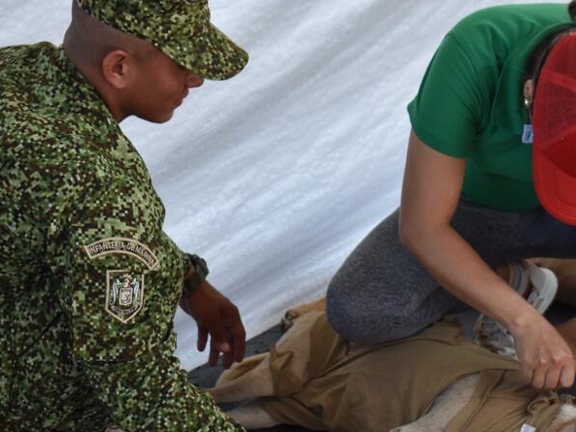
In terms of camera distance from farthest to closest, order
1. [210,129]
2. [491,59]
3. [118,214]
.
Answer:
[210,129] > [491,59] > [118,214]

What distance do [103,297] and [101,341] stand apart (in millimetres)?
85

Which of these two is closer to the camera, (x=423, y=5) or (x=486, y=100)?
(x=486, y=100)

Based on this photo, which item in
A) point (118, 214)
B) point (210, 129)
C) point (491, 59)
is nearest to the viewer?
point (118, 214)

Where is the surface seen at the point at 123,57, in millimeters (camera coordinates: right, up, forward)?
(-314, 303, 2130)

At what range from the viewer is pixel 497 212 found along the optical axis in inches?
115

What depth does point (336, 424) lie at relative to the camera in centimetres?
290

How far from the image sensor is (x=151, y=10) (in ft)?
6.73

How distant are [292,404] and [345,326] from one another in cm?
27

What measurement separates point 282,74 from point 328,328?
824mm

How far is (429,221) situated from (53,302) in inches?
35.7

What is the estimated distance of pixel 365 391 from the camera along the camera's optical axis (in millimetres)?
2826

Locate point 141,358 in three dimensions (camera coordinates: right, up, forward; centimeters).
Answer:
(-27, -26, 205)

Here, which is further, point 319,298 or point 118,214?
point 319,298

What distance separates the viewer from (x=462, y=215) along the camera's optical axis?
2962mm

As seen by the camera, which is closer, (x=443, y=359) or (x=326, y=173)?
(x=443, y=359)

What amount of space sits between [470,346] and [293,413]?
20.5 inches

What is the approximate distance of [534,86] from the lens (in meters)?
2.40

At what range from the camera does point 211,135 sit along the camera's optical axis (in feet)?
10.7

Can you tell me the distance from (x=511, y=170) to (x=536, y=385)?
0.53 metres

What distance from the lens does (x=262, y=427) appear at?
304cm

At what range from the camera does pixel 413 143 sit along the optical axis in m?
2.65

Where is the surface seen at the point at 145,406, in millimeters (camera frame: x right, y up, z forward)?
(-266, -355, 2066)
